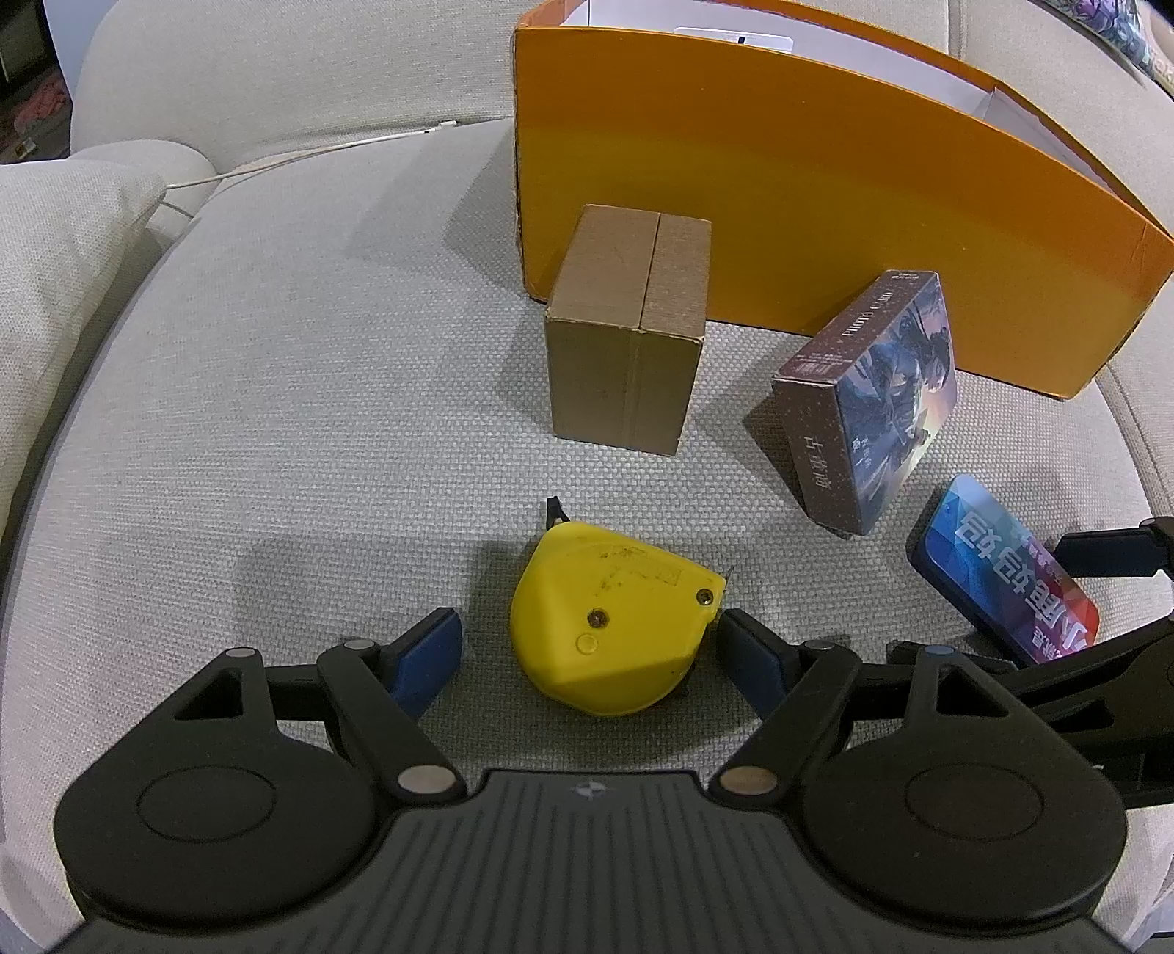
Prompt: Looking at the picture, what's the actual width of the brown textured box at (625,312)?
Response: about 1.6 inches

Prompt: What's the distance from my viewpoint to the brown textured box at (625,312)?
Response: about 5.4 inches

